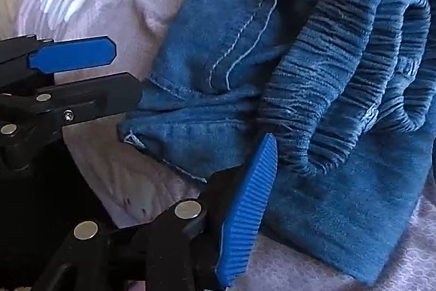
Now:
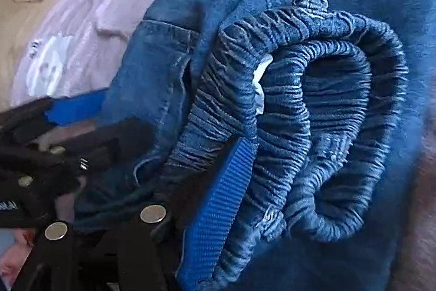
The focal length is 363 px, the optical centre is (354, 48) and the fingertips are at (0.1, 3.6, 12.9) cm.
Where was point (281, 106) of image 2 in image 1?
[385, 30]
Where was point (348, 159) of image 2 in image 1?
[416, 77]
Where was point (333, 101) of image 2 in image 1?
[406, 33]
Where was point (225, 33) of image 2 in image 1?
out of view
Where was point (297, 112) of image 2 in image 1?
[396, 35]
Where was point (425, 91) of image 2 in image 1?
out of view
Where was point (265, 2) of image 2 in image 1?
out of view
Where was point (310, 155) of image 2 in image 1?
[395, 69]
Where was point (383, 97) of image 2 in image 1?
out of view
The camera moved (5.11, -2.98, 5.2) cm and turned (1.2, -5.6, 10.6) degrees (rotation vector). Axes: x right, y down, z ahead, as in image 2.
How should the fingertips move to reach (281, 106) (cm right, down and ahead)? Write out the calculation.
Same point in image 1: (385, 30)
Lens distortion: small
Corrected for the turn = (385, 30) rotated by (-1.2, 5.6, -10.6) degrees = (418, 29)
Disparity in x = 418 - 281 = 137 px
Pixels from centre = 418 - 354 = 64 px
Depth = (focal length × move right - pixels from centre × move ahead) / disparity = (363 × 5.11 - 64 × 5.2) / 137 = (1854.93 - 332.8) / 137 = 1522.13 / 137 = 11.1 cm
Right of the camera = (x - centre x) × depth / focal length = (281 - 354) × 11.1 / 363 = -2.2 cm
Down from the camera = (y - centre y) × depth / focal length = (106 - 48) × 11.1 / 363 = 1.8 cm
From the fingertips = (right, down, depth) - fingertips = (-2.2, 1.8, 11.1) - (0.1, 3.6, 12.9) = (-2.3, -1.8, -1.8) cm
Would closing now pinch that exact spot? no
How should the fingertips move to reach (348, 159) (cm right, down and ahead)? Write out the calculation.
Same point in image 1: (416, 77)
Lens distortion: small
Corrected for the turn = (416, 77) rotated by (-1.2, 5.6, -10.6) degrees = (458, 70)
Disparity in x = 458 - 348 = 110 px
Pixels from centre = 458 - 354 = 104 px
Depth = (focal length × move right - pixels from centre × move ahead) / disparity = (363 × 5.11 - 104 × 5.2) / 110 = (1854.93 - 540.8) / 110 = 1314.13 / 110 = 11.9 cm
Right of the camera ≈ -0.2 cm
Down from the camera ≈ 3.8 cm
From the fingertips = (right, down, depth) - fingertips = (-0.2, 3.8, 11.9) - (0.1, 3.6, 12.9) = (-0.3, 0.2, -1.0) cm
Would closing now pinch that exact spot? yes
